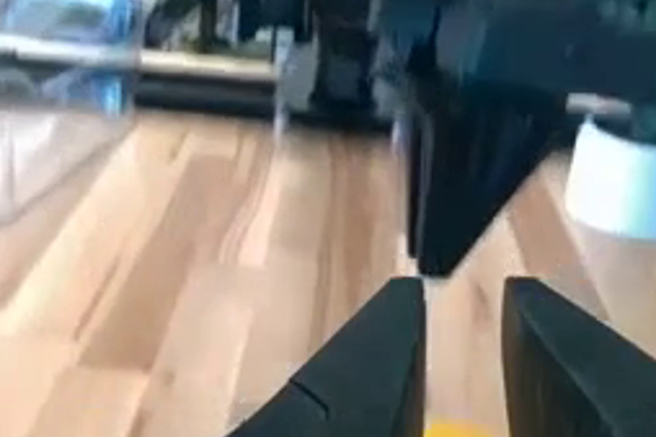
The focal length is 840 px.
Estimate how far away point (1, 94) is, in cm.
52.4
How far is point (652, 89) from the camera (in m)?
0.206
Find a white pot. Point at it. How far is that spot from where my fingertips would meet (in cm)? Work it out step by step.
Where the fingertips would meet: pixel (472, 319), depth ≈ 11.0 cm
White pot: pixel (634, 179), depth ≈ 62.1 cm
Ahead = object depth - fingertip depth = 62.1 - 11.0 = 51.1 cm
Right of the fingertips ≈ 16.7 cm
Down from the fingertips ≈ -1.4 cm
Total distance = sqrt(ahead^2 + right^2 + down^2) = sqrt(51.1^2 + 16.7^2 + (-1.4)^2) = 53.8 cm
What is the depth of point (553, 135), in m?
0.269
